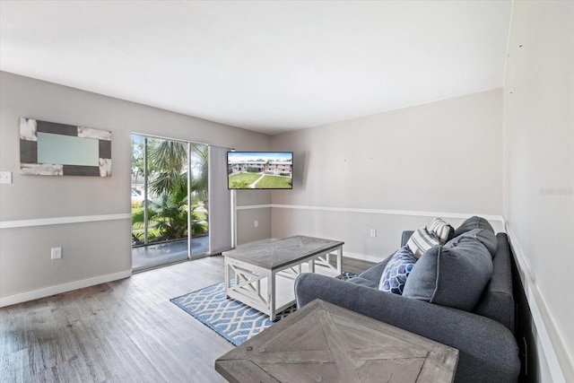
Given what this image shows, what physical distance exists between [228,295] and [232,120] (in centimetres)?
294

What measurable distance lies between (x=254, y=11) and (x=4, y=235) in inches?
130

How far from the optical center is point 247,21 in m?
1.81

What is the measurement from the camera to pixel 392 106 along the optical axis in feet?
11.9

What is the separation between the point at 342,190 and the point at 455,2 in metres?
3.00

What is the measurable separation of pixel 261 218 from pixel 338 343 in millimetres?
4500

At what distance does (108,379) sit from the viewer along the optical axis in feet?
5.29

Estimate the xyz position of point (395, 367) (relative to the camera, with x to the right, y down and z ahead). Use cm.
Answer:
(34, 56, 80)

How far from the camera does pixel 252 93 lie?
3.16m

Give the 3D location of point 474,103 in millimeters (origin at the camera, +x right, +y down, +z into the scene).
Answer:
(2346, -1097, 3131)

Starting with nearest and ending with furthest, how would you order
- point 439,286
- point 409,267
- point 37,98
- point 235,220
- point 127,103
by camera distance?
point 439,286 < point 409,267 < point 37,98 < point 127,103 < point 235,220

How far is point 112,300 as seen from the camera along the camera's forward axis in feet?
8.89

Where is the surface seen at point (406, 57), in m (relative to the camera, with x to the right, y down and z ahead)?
(1.10, -1.22, 2.29)

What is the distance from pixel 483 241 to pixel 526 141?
60cm

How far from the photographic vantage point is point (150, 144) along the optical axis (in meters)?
4.56

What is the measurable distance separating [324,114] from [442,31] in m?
2.20

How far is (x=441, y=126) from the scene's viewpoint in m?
3.37

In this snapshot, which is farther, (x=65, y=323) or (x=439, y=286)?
(x=65, y=323)

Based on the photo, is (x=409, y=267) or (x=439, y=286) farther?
(x=409, y=267)

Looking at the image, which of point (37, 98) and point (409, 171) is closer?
point (37, 98)

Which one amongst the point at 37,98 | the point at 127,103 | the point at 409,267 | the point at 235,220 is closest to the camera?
the point at 409,267

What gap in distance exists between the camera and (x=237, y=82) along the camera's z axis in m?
2.84

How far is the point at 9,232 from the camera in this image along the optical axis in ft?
8.58
